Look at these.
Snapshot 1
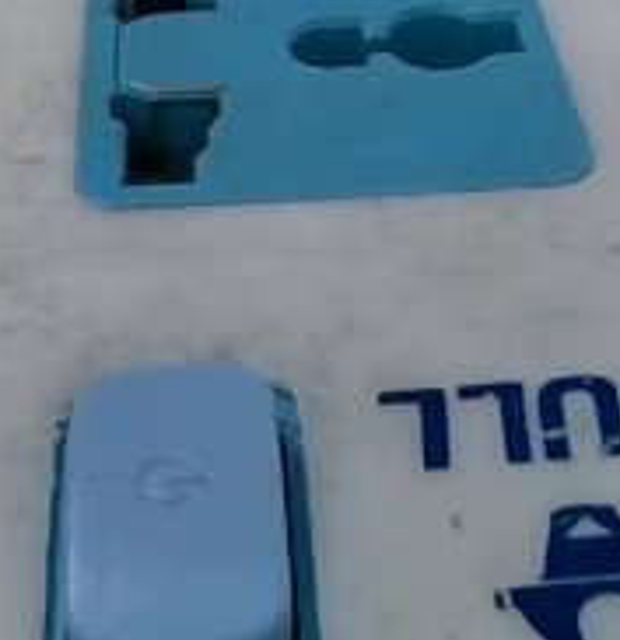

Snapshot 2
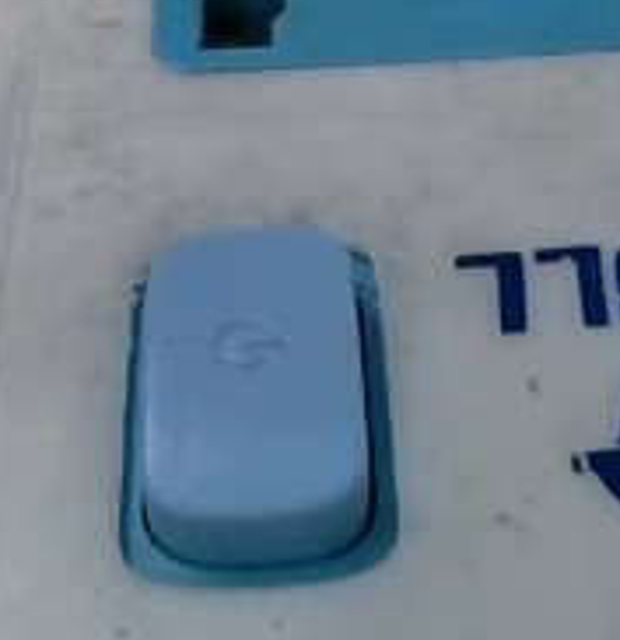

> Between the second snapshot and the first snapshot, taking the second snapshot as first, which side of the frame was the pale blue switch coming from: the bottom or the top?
the top
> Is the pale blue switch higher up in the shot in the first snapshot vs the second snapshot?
no
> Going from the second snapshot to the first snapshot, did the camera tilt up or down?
up
